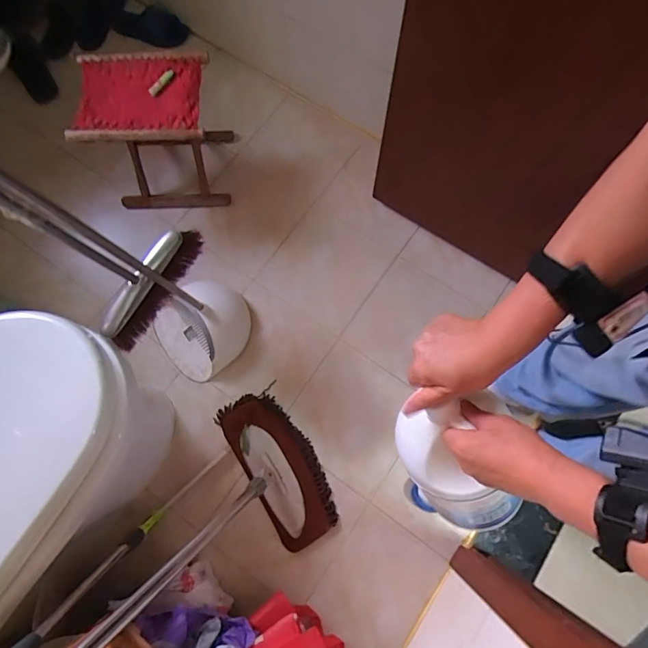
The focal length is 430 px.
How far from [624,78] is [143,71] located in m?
1.048

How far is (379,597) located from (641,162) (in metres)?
1.033

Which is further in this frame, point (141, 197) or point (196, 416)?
point (141, 197)

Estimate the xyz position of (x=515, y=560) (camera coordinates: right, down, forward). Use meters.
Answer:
(0.454, 0.559, 1.024)

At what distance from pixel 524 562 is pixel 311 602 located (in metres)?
0.508

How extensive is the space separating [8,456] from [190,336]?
0.496 metres

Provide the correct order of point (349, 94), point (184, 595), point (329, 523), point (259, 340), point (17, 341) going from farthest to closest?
point (349, 94), point (259, 340), point (329, 523), point (184, 595), point (17, 341)

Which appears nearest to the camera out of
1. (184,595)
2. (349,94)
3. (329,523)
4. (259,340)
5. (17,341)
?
(17,341)

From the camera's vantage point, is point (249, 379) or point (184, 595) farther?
point (249, 379)

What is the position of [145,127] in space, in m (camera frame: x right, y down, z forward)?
(-0.421, -0.463, 1.019)

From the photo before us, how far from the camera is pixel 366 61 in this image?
121.0 centimetres

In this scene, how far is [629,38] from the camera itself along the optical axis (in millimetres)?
742

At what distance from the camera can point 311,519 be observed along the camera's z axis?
3.467 ft

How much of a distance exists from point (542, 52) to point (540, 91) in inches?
3.62

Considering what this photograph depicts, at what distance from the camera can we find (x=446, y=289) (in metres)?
1.225

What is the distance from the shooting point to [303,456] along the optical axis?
110.1cm

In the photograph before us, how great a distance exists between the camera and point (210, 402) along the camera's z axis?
1151 mm

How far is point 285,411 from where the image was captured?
114.4 centimetres

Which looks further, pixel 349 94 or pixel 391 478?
pixel 349 94

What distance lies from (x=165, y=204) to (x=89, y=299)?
0.354 meters

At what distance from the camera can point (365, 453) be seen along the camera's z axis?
43.91 inches

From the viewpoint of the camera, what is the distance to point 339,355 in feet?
3.907

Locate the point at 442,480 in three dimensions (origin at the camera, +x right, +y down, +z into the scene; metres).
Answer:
(0.140, 0.185, 0.510)
